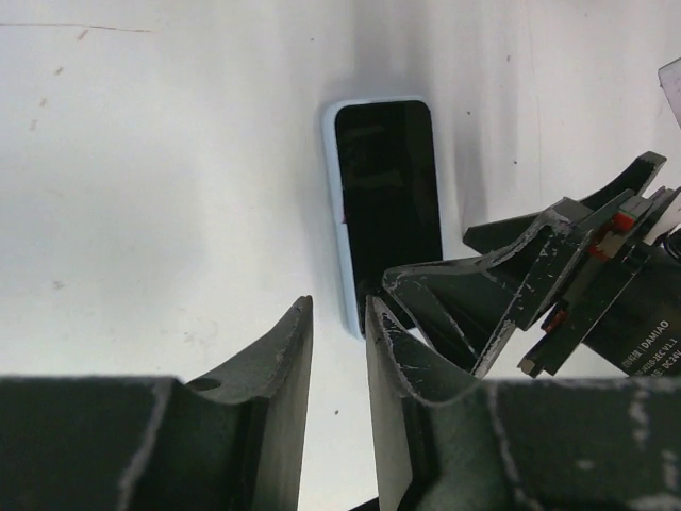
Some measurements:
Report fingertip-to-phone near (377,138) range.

135 millimetres

